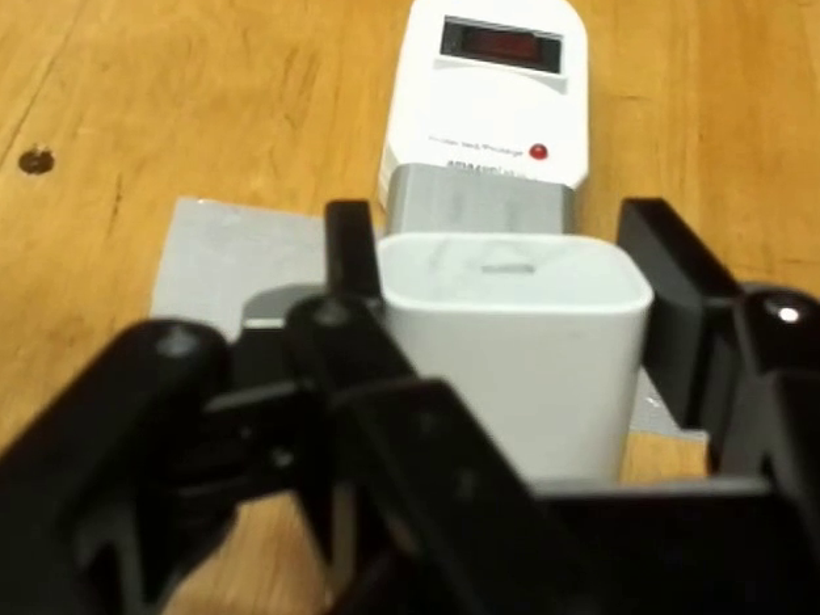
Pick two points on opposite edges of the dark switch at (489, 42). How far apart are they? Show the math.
Actual span ≈ 3.2 cm
Endpoints: (443, 35), (561, 54)
Apparent span = √((561 − 443)² + (54 − 35)²) = 120 px
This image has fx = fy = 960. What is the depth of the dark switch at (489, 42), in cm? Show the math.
Distance from the camera = focal length × actual span / apparent span = 960 × 3.2 / 120 = 25.6 cm
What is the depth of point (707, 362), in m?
0.136
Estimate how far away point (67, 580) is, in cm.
8.2
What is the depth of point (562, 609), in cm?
7.0
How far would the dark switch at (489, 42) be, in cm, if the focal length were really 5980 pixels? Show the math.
Distance from the camera = focal length × actual span / apparent span = 5980 × 3.2 / 120 = 159.5 cm
